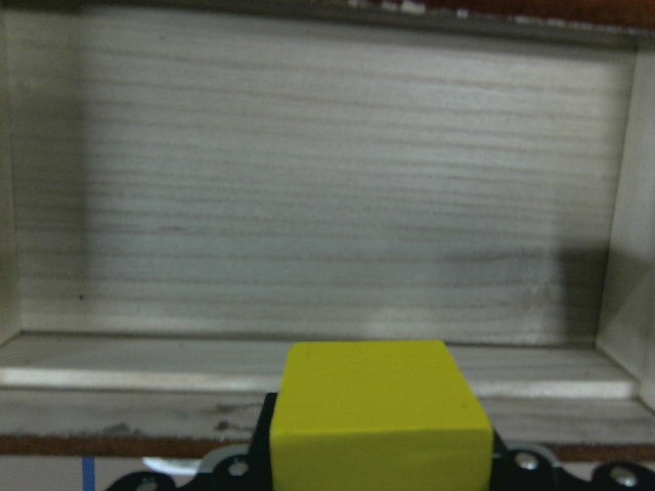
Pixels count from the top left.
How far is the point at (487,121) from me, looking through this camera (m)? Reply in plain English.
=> The point at (487,121) appears at a camera distance of 0.23m.
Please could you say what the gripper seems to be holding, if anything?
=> The gripper seems to be holding a bright yellow block.
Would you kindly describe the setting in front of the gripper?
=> It is an empty, open compartment that looks like a shelf or cabinet made of pale wood.
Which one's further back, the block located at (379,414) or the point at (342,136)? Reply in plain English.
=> From the camera's viewpoint, the farther of the block located at (379,414) and the point at (342,136) is the point at (342,136).
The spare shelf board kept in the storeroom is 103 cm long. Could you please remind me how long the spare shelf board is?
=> It is 103 cm long.
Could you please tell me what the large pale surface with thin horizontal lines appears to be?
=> It appears to be a wooden panel with visible grain.
